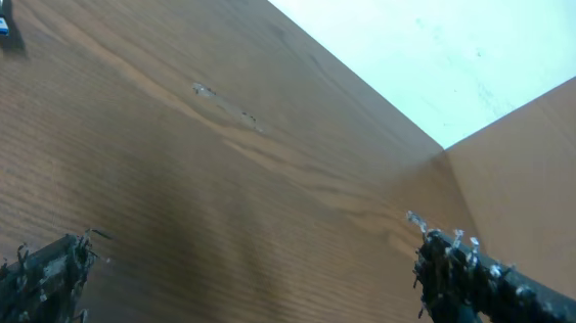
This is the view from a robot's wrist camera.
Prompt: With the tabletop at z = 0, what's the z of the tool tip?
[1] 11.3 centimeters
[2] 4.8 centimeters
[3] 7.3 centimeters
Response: [1]

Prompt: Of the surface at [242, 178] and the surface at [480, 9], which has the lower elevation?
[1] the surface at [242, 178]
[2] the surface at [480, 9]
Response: [1]

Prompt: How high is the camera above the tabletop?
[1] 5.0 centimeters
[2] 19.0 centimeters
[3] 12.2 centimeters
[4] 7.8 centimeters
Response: [2]

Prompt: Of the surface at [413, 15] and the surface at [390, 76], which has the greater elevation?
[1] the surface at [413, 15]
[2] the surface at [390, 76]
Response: [1]

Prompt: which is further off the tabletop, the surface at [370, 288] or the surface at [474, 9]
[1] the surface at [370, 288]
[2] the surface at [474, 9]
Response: [2]

